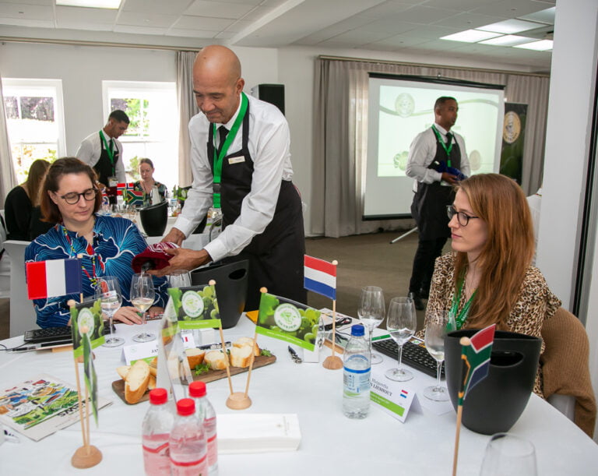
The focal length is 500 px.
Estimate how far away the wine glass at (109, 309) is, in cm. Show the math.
Edge pixels: (107, 276), (116, 346)
True size ≈ 22.0 cm
Size in pixels = √((116 - 107)² + (346 - 276)²) = 71 px
Distance from the camera = focal length × true size / size in pixels = 500 × 22.0 / 71 = 154.9 cm
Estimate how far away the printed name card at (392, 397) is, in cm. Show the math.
Edge pixels: (370, 380), (413, 399)
True size ≈ 11.0 cm
Size in pixels = √((413 - 370)² + (399 - 380)²) = 47 px
Distance from the camera = focal length × true size / size in pixels = 500 × 11.0 / 47 = 117.0 cm
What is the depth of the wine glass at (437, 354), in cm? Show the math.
Edge pixels: (435, 311), (436, 401)
True size ≈ 22.0 cm
Size in pixels = √((436 - 435)² + (401 - 311)²) = 90 px
Distance from the camera = focal length × true size / size in pixels = 500 × 22.0 / 90 = 122.2 cm
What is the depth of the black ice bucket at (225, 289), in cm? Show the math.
Edge pixels: (223, 261), (223, 329)
True size ≈ 22.1 cm
Size in pixels = 329 - 261 = 68 px
Distance from the camera = focal length × true size / size in pixels = 500 × 22.1 / 68 = 162.5 cm
